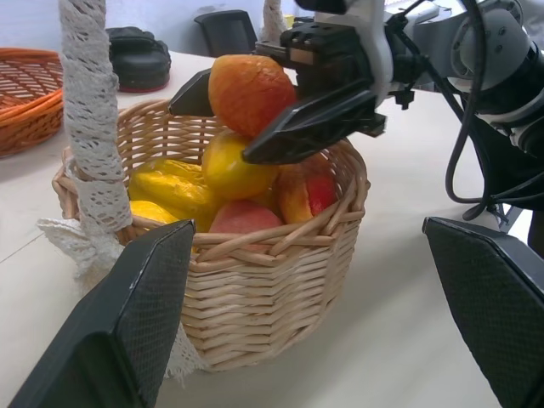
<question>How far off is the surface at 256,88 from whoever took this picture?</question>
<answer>Approximately 179 mm.</answer>
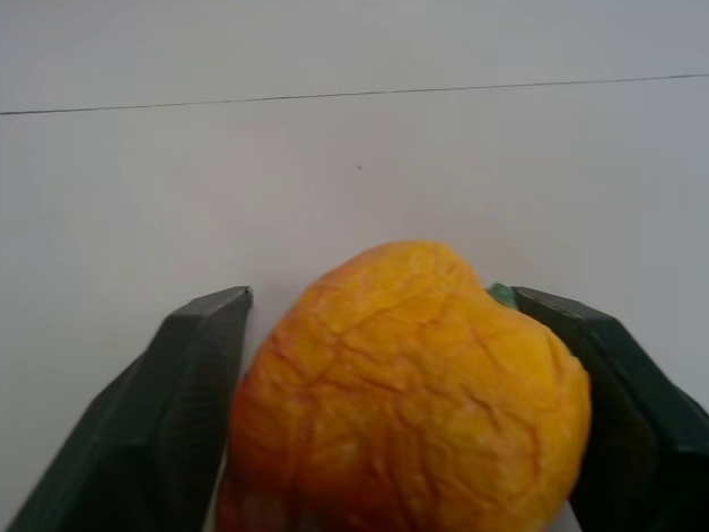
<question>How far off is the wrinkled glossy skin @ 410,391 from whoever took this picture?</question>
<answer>Approximately 59 mm.</answer>
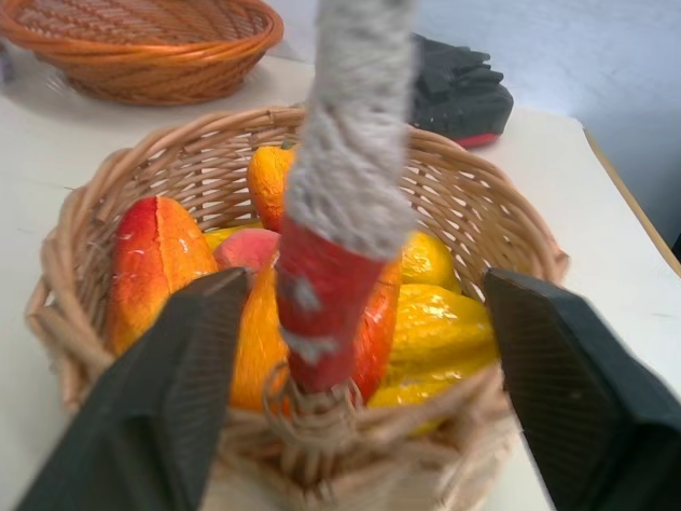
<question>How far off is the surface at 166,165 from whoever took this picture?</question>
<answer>Approximately 224 mm.</answer>
